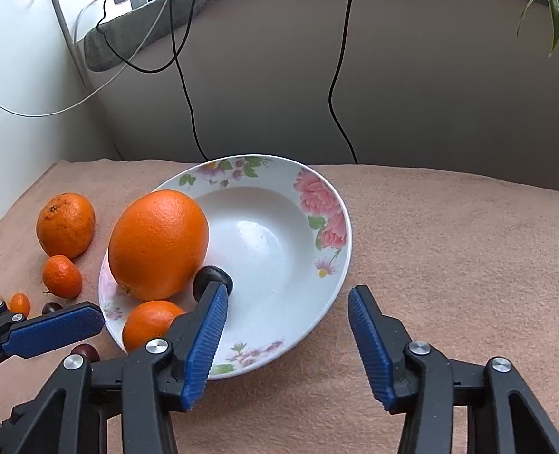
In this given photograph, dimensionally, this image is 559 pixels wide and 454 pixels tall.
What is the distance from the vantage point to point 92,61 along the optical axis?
0.39 m

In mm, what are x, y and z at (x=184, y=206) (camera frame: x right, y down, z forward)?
(-59, -12, 175)

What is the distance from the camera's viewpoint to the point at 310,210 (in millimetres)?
198

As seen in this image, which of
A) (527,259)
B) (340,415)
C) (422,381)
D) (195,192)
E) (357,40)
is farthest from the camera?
(357,40)

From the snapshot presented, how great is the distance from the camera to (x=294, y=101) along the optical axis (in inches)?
14.14

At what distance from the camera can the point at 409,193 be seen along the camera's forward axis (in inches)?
8.64

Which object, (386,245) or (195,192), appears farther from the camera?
(195,192)

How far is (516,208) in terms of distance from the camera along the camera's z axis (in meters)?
0.18

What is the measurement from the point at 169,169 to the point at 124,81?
0.26m

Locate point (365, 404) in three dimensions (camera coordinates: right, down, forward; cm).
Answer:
(4.4, 9.4, 12.8)

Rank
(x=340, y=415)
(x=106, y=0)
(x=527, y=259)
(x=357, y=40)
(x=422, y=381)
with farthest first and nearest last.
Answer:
(x=106, y=0) → (x=357, y=40) → (x=527, y=259) → (x=340, y=415) → (x=422, y=381)

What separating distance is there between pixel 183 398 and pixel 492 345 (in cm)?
16.6

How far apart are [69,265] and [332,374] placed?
0.726 ft

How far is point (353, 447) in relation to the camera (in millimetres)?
113

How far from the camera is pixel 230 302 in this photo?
18.4cm

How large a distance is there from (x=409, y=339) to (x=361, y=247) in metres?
0.12

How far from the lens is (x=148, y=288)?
15.9 centimetres

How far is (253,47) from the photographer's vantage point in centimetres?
31.7

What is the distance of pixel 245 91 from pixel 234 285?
285 millimetres

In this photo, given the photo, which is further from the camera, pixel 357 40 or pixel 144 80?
pixel 144 80

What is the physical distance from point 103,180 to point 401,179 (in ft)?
1.14

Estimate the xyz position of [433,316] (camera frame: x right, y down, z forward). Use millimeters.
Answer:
(92, 54, 152)

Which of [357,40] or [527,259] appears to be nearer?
[527,259]
